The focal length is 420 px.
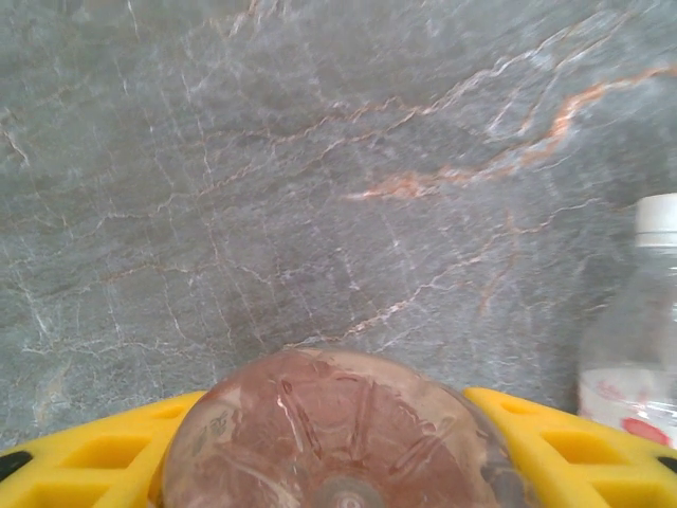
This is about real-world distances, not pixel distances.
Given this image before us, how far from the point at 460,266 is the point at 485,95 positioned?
2.86 inches

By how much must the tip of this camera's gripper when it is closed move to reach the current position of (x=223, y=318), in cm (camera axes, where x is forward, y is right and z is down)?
(7.4, -4.5, -0.9)

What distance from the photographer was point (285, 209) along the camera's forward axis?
0.554 ft

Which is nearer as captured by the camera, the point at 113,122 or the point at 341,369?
the point at 341,369

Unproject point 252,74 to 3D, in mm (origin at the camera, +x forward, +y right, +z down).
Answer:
(167, -33, -73)

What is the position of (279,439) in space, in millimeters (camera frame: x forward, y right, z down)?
(65, -8, 29)

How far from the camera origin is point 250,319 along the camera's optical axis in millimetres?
169

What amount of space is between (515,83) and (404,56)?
49 millimetres

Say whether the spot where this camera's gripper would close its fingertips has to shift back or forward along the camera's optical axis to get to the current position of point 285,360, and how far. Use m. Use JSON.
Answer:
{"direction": "back", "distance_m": 0.017}

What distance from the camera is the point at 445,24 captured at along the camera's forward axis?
0.567 feet

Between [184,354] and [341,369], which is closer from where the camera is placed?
[341,369]

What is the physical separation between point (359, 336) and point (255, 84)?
0.111 meters

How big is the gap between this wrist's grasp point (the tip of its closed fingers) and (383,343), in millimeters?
82

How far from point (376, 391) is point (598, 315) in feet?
0.496

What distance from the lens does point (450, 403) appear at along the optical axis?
71 millimetres

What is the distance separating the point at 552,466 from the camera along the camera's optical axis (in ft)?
0.197

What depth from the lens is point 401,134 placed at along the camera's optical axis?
0.172 metres

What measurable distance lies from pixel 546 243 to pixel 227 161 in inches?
5.44

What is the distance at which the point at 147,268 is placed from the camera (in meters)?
0.165

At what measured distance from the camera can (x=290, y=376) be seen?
73 millimetres

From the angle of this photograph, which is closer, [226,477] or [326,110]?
[226,477]

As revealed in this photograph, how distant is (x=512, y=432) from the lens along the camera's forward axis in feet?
0.231

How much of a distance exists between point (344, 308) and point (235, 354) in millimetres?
48

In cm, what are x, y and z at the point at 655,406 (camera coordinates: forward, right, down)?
(13.0, 10.2, 4.8)

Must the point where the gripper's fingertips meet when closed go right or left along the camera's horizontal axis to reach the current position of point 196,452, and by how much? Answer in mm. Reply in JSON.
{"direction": "left", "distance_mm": 23}
